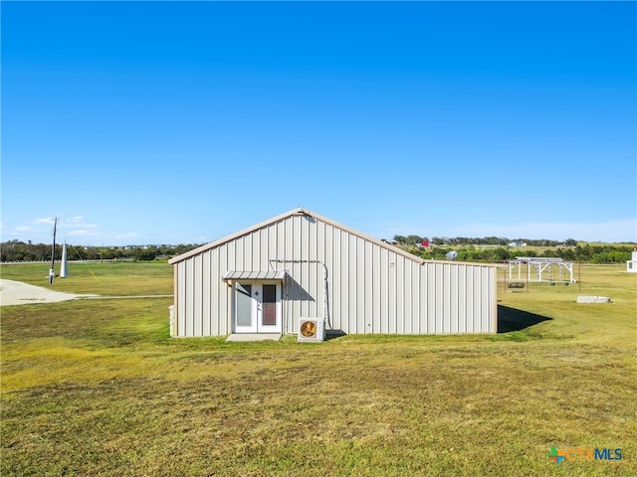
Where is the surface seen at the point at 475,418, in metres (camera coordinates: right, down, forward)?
(2.75, 3.17, 7.75)

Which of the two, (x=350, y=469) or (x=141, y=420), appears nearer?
(x=350, y=469)

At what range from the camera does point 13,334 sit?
57.1 feet

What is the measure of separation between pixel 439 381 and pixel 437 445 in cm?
353

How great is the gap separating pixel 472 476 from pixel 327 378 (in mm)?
5054

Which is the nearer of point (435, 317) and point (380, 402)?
point (380, 402)

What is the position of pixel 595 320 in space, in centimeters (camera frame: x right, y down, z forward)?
(1187, 351, 1891)

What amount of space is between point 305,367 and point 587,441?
6642 mm

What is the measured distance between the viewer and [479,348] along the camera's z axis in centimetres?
1381

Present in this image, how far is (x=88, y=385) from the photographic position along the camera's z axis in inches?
405

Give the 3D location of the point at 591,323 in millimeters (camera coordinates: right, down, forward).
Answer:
(11250, 3504, 18188)

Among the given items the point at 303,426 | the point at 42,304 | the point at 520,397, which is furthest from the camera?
the point at 42,304

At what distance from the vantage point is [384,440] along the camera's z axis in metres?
6.92

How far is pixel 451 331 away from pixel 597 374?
6653 mm

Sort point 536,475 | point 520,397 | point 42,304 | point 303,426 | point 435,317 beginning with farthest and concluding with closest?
point 42,304
point 435,317
point 520,397
point 303,426
point 536,475

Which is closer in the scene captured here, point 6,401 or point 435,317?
point 6,401

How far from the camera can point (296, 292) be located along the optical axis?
1712 cm

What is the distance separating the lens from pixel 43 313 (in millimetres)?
23359

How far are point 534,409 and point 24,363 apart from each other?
13.2m

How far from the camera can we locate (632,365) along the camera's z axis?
1138cm

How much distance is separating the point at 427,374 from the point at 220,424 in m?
5.33

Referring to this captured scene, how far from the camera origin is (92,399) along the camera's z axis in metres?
9.12

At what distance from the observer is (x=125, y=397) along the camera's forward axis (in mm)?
9273
